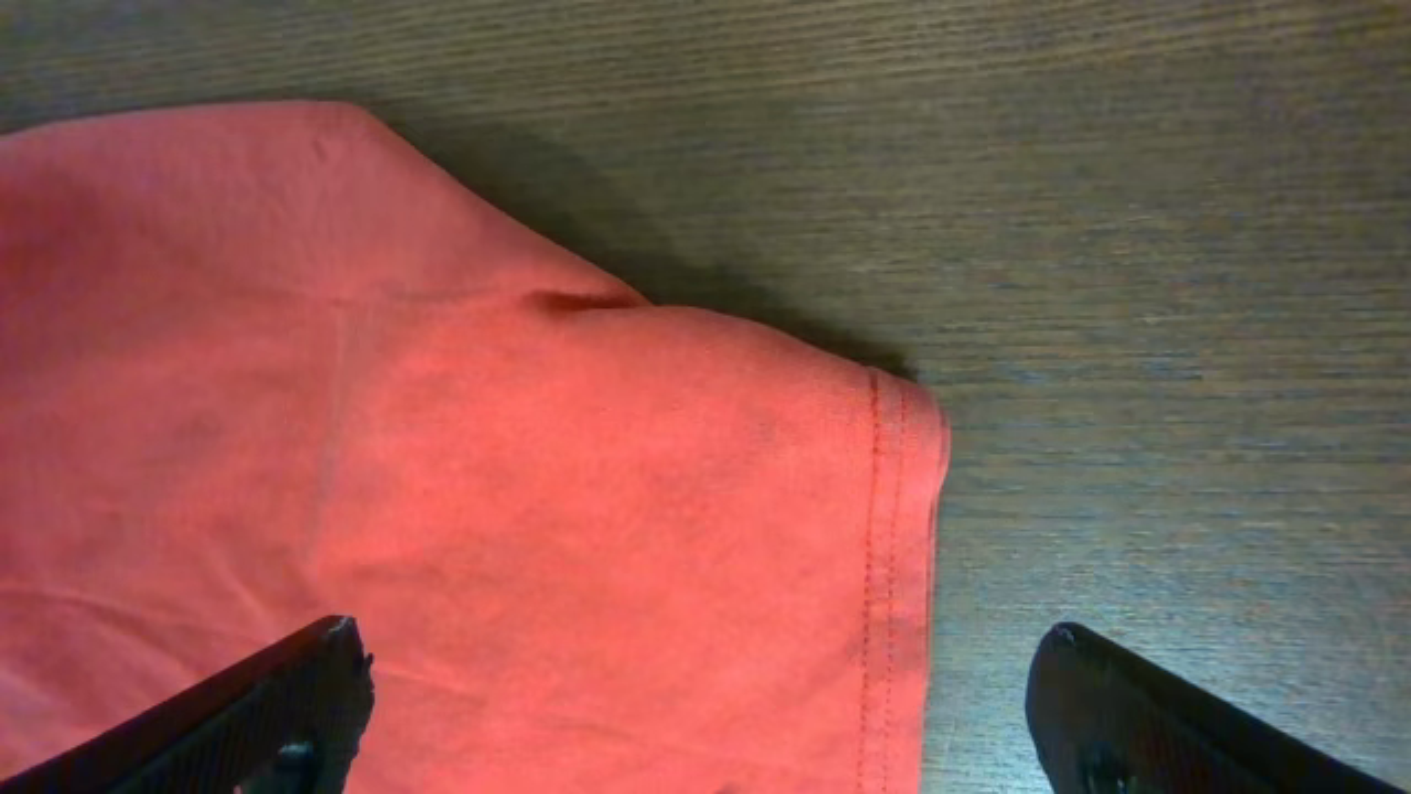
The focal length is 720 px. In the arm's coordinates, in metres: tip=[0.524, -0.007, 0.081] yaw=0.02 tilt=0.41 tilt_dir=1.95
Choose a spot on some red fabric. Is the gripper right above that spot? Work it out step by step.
Red fabric: pixel (360, 415)
Spot straight below the gripper: (749, 522)
Offset right in the image ≈ -0.105 m
Offset up in the image ≈ 0.024 m
Image right, in the arm's axes = (cos(yaw), sin(yaw)) = (cos(0.02), sin(0.02)) = (1.000, 0.020)
Image up, in the arm's axes = (-sin(yaw), cos(yaw)) = (-0.020, 1.000)
Move = offset right × image right + offset up × image up = -0.105 × (1.000, 0.020) + 0.024 × (-0.020, 1.000) = (-0.105, 0.022) m
New position = tip + move = (0.524, -0.007) + (-0.105, 0.022) = (0.419, 0.015) m
Length of the move = √((-0.105)² + 0.022²) = 0.107 m
Lined up (within 0.02 m)? 0.107 ≥ 0.02, so no
